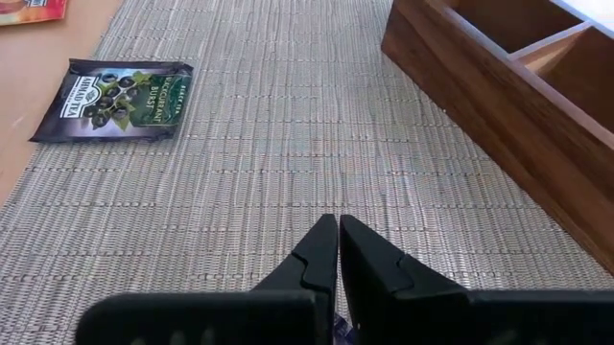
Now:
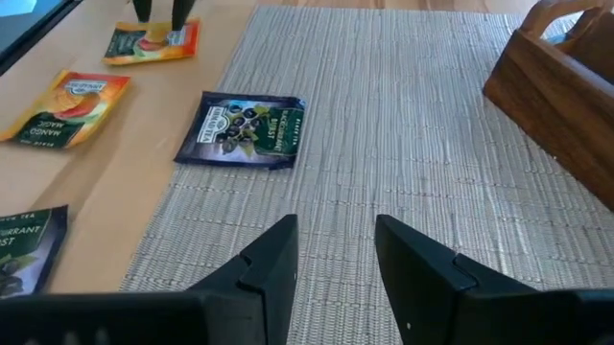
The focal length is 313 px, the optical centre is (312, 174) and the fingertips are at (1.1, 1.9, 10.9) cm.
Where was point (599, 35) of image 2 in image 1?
out of view
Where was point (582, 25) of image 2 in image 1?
out of view
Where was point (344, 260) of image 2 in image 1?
[228, 230]
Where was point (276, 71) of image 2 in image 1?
[162, 34]
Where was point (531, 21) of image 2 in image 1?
out of view
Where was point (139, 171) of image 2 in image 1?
out of view
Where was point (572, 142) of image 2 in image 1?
[457, 95]
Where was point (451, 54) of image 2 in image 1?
[352, 11]
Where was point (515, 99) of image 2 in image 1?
[409, 54]
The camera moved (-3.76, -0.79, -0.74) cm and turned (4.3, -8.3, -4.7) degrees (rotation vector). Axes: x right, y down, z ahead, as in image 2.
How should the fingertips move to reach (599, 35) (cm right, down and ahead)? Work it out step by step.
Match in image 1: out of view, so can't triangulate
Depth by eye ≈ 21.2 cm
Right of the camera ≈ 19.6 cm
Down from the camera ≈ -9.5 cm
Offset = (right, down, depth) - fingertips = (19.6, -9.5, 21.2) - (1.1, 1.9, 10.9) = (18.5, -11.4, 10.3) cm
If I closed now, would that point be between the fingertips? no
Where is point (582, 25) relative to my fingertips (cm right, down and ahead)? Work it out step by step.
Match in image 1: out of view, so can't triangulate
Depth by eye ≈ 21.8 cm
Right of the camera ≈ 19.1 cm
Down from the camera ≈ -10.5 cm
Offset = (right, down, depth) - fingertips = (19.1, -10.5, 21.8) - (1.1, 1.9, 10.9) = (18.0, -12.4, 10.9) cm
If I closed now, would that point be between the fingertips? no
